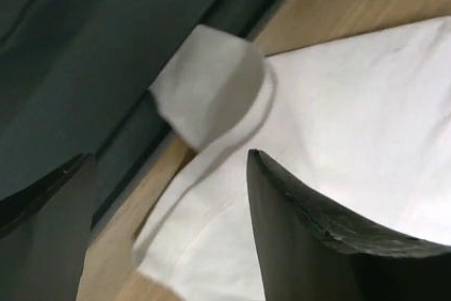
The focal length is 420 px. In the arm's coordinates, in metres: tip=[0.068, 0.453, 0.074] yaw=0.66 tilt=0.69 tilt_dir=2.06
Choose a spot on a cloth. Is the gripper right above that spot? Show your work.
Cloth: at (400, 122)
Where the gripper would land: (160, 128)
Gap right in the image ≈ 0.118 m
Gap up in the image ≈ 0.000 m
Image right, in the arm's axes = (cos(yaw), sin(yaw)) = (cos(0.66), sin(0.66)) = (0.790, 0.613)
Image up, in the arm's axes = (-sin(yaw), cos(yaw)) = (-0.613, 0.790)
Move = gap right · image right + gap up · image up = 0.118 · (0.790, 0.613) + 0.000 · (-0.613, 0.790) = (0.093, 0.072) m
New position = tip + move = (0.068, 0.453) + (0.093, 0.072) = (0.161, 0.525) m
Distance to move = √(0.093² + 0.072²) = 0.118 m
Lined up (within 0.02 m)? 0.118 ≥ 0.02, so no
